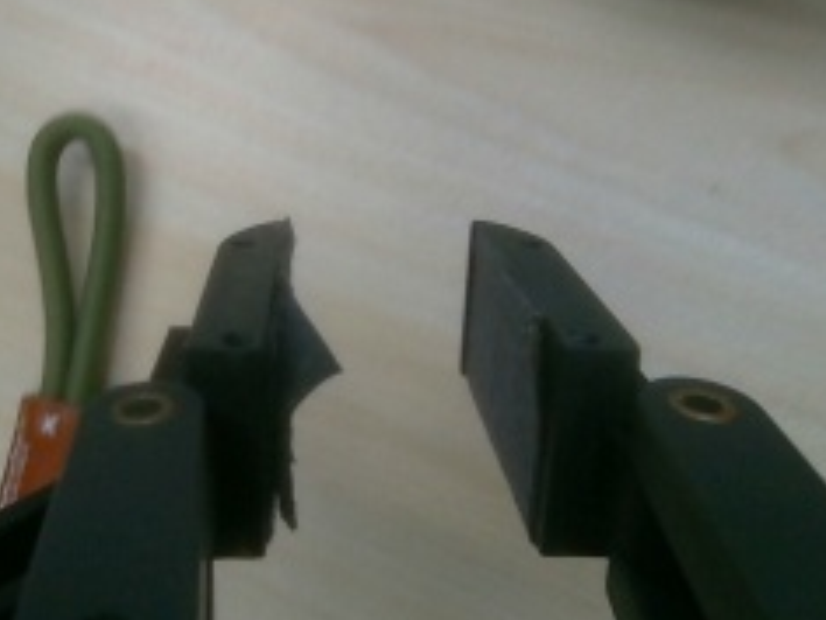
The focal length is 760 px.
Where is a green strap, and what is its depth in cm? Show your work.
Pixel: (78, 331)
Endpoints: (77, 113), (77, 401)
Size in the image = 401 - 113 = 288 px
Real size ≈ 6.9 cm
Distance = focal length * real size / size in the image = 760 * 6.9 / 288 = 18.2 cm
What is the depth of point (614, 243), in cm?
16.6
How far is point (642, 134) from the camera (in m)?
0.170
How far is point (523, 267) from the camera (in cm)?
8.9
